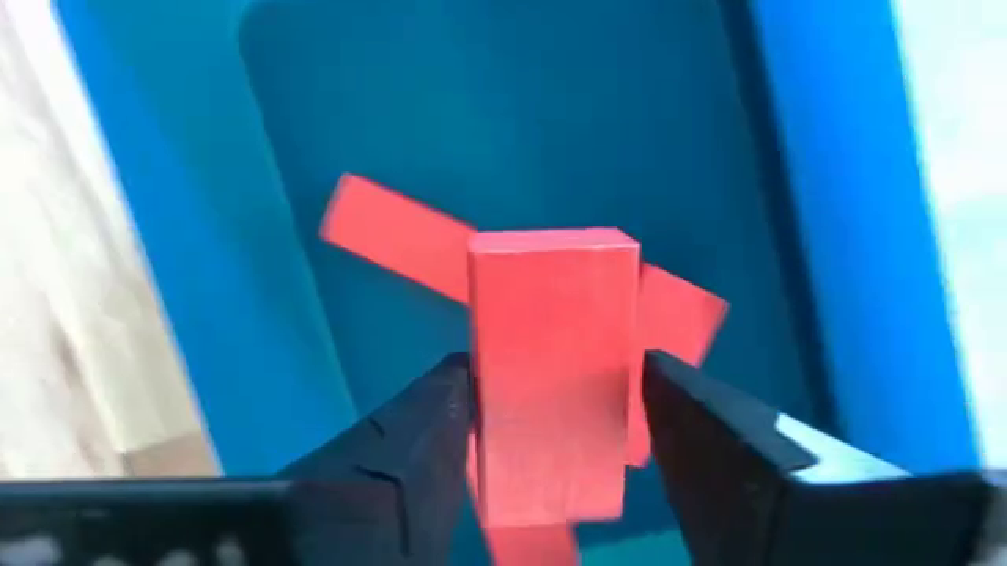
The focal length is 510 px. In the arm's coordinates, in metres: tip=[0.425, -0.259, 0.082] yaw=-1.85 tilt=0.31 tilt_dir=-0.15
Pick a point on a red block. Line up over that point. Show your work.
Red block: at (551, 370)
Where the gripper would land: (561, 371)
Error right in the picture: about -0.003 m
Error up in the picture: about 0.003 m
Picture right, in the arm's axes = (cos(yaw), sin(yaw)) = (cos(-1.85), sin(-1.85)) = (-0.276, -0.961)
Picture up, in the arm's axes = (-sin(yaw), cos(yaw)) = (0.961, -0.276)
Move = error right * picture right + error up * picture up = -0.003 * (-0.276, -0.961) + 0.003 * (0.961, -0.276) = (0.004, 0.002) m
Goal = tip + move = (0.425, -0.259) + (0.004, 0.002) = (0.429, -0.257) m
Length of the move = sqrt(0.004^2 + 0.002^2) = 0.004 m
Lined up before moving (within 0.02 m)? 0.004 < 0.02, so yes
